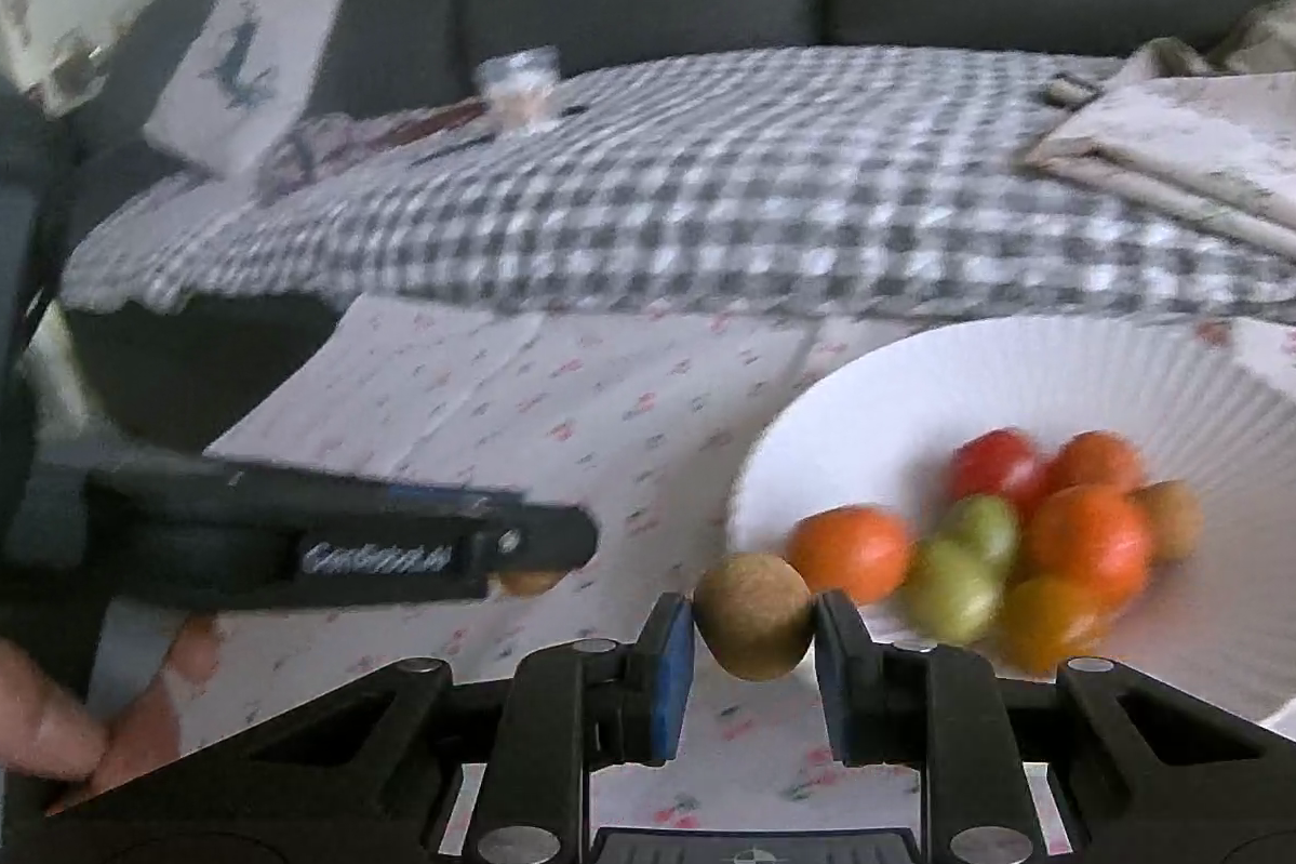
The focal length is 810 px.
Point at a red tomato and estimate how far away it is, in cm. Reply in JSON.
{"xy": [999, 462], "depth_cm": 26.3}
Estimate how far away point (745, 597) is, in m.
0.133
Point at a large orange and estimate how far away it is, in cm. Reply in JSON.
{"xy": [1089, 535], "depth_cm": 22.3}
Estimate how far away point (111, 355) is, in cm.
99.6
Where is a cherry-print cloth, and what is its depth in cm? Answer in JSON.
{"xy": [416, 384], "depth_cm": 46.3}
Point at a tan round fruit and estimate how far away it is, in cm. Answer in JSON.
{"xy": [1173, 510], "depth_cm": 23.3}
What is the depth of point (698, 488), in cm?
33.3
